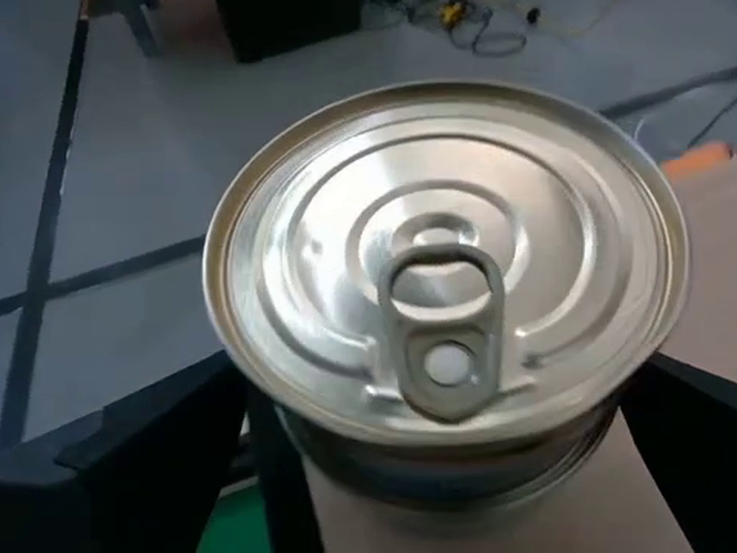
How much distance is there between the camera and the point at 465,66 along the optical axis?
206.2 centimetres

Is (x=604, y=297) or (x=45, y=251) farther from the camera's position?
(x=45, y=251)

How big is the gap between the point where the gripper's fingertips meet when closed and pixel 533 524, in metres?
0.06

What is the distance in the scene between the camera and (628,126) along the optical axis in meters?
1.74

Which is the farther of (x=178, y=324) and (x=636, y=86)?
(x=636, y=86)

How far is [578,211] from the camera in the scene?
8.3cm

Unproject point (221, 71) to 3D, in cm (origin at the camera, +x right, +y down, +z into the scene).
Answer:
(-64.5, -90.5, 222.2)

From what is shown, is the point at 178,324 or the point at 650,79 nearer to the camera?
the point at 178,324

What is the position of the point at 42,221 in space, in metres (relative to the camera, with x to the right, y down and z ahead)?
(-1.133, -0.189, 1.766)

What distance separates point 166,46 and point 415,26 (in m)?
1.20

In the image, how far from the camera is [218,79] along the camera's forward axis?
7.156 feet

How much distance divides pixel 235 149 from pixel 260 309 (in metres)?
1.91

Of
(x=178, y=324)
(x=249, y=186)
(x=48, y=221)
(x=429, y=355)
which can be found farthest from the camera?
(x=48, y=221)

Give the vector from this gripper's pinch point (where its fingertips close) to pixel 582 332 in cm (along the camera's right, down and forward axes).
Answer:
(1.7, -1.2, -3.6)

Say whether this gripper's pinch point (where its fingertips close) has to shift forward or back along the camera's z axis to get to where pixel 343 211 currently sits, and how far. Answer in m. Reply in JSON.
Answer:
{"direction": "back", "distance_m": 0.020}

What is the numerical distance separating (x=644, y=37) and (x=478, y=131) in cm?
245.8

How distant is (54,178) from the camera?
190.3 centimetres

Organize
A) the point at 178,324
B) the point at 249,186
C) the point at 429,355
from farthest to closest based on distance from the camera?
the point at 178,324 → the point at 249,186 → the point at 429,355

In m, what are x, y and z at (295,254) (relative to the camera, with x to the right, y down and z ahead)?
(-0.012, -0.004, 0.086)

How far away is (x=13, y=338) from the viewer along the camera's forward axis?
1.47 m

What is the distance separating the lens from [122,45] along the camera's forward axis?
2.49 m

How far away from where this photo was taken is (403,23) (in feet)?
7.58

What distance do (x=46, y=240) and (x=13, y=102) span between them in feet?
3.36

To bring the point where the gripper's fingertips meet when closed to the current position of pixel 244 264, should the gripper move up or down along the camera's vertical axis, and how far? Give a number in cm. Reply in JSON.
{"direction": "up", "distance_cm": 2.2}

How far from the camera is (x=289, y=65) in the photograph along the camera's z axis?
7.165ft

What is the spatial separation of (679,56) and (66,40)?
2.88 m

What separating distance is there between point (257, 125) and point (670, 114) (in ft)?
5.04
